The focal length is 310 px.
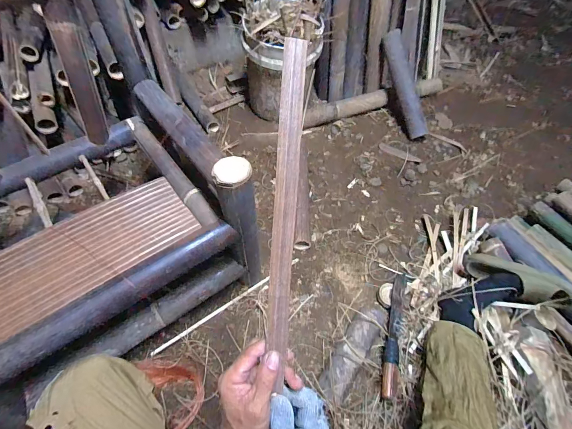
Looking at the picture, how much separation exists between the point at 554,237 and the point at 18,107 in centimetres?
178.0

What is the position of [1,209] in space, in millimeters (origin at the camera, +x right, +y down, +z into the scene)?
(-972, -17, 1068)

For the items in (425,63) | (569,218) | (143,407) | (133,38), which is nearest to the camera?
(143,407)

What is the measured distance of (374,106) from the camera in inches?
54.88

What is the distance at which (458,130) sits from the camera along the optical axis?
4.364 feet

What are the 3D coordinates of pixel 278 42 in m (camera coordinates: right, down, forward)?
(-0.027, -0.596, 1.086)

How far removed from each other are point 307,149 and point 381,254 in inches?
21.12

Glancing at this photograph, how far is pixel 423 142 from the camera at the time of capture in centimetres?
133.0

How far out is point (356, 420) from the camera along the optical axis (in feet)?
2.374

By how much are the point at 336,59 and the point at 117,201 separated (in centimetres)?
104.1

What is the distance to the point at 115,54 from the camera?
718mm

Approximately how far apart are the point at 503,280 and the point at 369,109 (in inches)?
35.29

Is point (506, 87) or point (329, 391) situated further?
point (506, 87)

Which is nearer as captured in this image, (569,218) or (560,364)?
(560,364)

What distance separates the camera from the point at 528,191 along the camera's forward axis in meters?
1.134

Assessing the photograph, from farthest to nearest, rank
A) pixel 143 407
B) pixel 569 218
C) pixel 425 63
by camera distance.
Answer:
pixel 425 63 > pixel 569 218 > pixel 143 407

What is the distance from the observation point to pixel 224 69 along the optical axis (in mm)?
1542

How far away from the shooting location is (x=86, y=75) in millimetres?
721

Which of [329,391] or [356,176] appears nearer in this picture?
[329,391]

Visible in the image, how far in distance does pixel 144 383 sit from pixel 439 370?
0.588m

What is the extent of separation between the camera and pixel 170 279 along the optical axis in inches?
25.13

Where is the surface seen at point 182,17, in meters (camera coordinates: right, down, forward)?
(-0.483, -0.919, 1.456)

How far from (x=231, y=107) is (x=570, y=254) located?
1336mm
